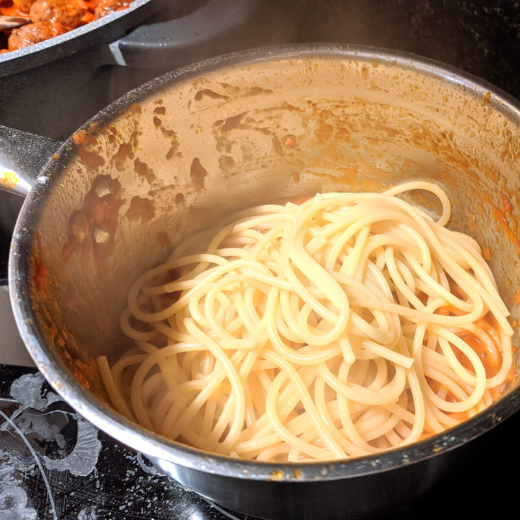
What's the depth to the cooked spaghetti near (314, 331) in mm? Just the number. 305
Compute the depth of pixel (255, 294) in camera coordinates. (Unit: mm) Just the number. 321
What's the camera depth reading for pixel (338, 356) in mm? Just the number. 303
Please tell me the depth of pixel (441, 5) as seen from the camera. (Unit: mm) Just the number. 339
